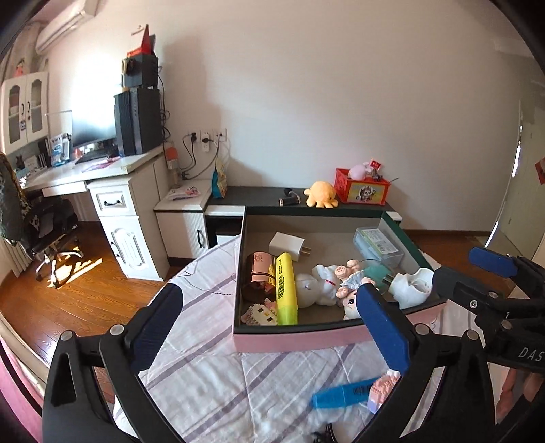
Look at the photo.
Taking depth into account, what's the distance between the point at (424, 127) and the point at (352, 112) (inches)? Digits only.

26.2

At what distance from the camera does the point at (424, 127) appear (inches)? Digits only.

45.4

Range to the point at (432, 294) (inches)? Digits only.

7.8

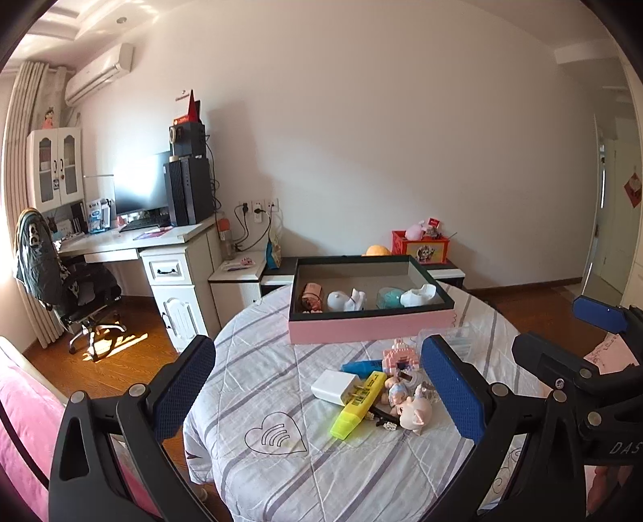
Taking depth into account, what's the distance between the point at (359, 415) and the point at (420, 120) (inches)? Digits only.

65.8

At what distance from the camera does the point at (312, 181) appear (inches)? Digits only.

58.2

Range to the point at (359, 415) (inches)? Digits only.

9.2

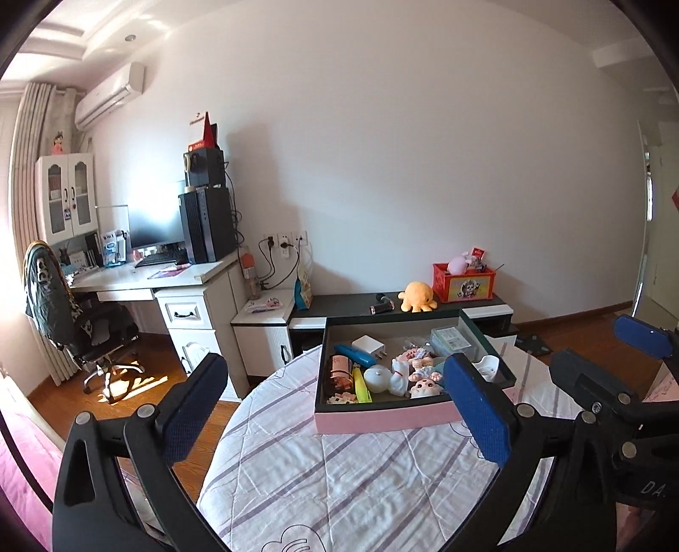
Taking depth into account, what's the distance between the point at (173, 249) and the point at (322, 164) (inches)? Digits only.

42.0

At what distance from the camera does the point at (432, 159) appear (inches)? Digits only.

51.0

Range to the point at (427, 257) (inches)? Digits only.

57.9

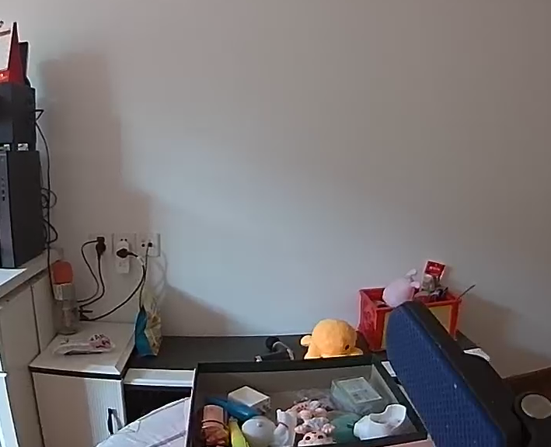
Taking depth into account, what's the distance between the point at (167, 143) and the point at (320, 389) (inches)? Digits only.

45.4

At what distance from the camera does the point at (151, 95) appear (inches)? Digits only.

63.2

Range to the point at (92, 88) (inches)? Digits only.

62.1

